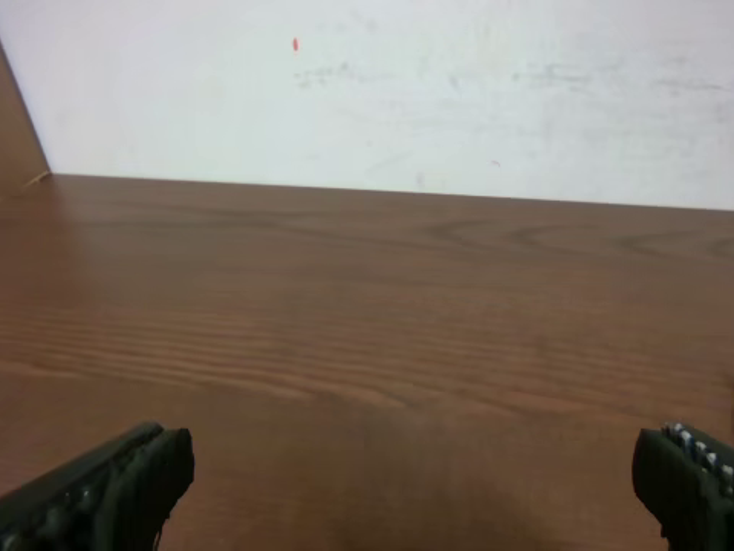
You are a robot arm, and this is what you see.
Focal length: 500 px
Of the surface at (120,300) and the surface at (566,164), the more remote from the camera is the surface at (566,164).
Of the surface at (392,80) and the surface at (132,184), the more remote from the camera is the surface at (132,184).
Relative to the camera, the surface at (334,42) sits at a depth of 547 mm.
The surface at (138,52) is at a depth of 597 mm.
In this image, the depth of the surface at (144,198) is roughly 628 mm.
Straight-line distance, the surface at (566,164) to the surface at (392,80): 223 mm.
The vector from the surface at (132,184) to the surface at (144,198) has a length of 51 mm.
